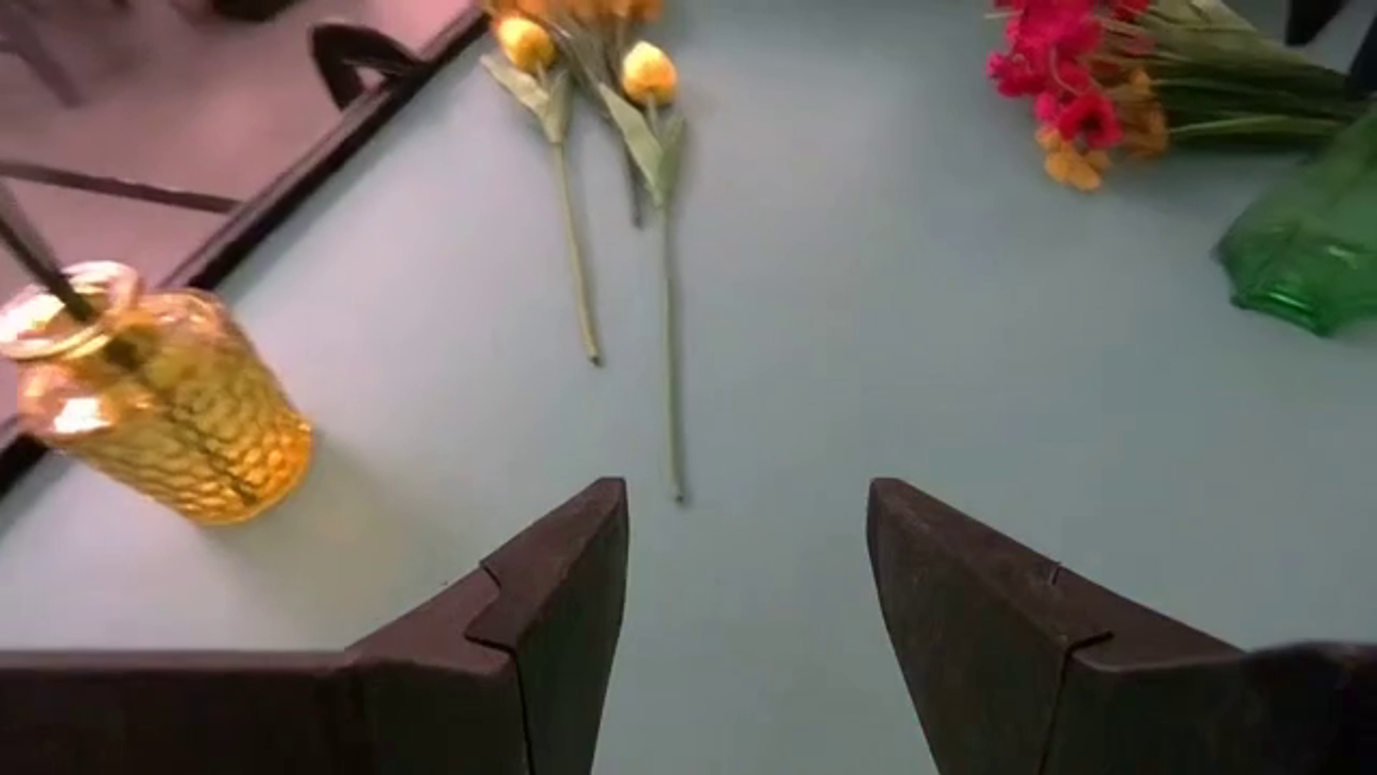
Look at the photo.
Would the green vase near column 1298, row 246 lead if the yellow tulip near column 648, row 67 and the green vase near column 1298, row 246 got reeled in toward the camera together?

Yes.

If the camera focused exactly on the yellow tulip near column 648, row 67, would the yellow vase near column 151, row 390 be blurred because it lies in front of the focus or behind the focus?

In front of the focus.

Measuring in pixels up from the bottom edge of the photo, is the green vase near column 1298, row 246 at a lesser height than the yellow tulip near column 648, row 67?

Yes.

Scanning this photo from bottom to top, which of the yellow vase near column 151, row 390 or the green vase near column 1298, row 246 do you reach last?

The green vase.

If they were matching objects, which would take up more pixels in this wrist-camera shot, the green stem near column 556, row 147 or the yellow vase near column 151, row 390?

The yellow vase.

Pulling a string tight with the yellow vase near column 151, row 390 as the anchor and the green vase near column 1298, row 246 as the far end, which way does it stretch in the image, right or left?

Right.

